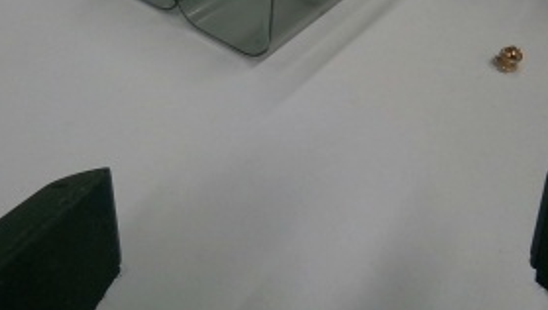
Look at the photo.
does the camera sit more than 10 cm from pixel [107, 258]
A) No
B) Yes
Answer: A
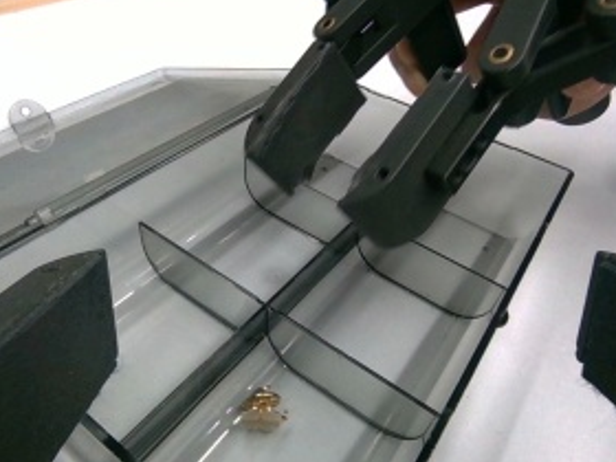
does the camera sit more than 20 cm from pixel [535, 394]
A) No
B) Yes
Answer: A
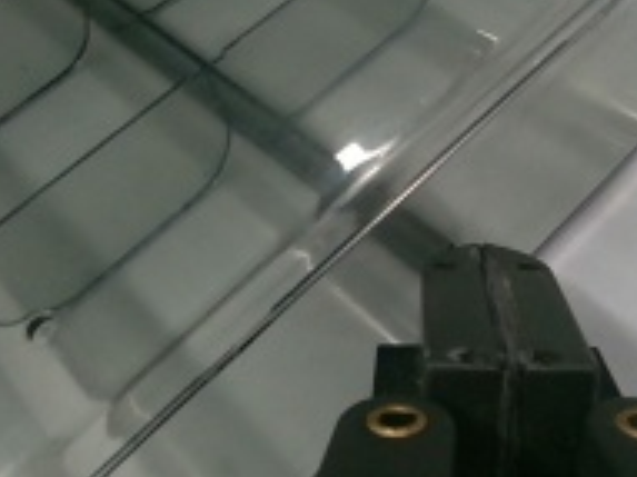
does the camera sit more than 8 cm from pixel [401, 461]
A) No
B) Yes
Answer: A
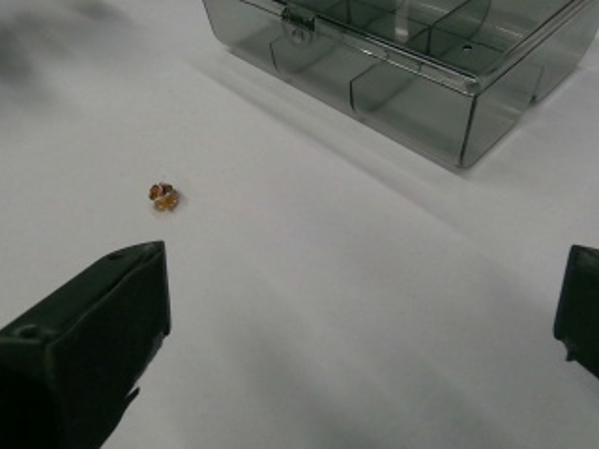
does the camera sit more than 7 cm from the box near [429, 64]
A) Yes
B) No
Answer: A
